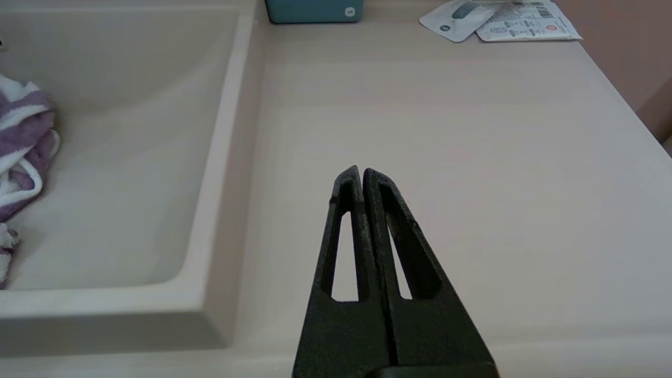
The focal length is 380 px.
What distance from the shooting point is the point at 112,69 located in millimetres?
425

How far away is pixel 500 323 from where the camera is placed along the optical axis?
0.816ft

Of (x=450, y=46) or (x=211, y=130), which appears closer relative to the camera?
(x=211, y=130)

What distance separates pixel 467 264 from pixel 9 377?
1.018 feet

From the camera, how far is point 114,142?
1.396 ft

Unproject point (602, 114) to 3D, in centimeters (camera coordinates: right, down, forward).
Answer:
(26.7, -7.5, 37.7)

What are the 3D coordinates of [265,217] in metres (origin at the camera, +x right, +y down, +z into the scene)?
(-0.056, 0.023, 0.303)

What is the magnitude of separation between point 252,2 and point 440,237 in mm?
315

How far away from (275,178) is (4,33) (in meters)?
0.344

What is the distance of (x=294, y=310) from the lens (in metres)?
0.256

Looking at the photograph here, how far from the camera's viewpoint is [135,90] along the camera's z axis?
0.439m

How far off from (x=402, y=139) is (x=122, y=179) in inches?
11.25

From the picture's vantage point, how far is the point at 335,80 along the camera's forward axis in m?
0.412

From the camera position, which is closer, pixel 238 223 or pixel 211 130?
pixel 238 223

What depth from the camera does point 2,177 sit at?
39.5 cm

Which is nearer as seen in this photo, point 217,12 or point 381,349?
point 381,349

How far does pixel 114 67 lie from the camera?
425 mm

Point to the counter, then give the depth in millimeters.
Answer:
(489,160), 339 millimeters
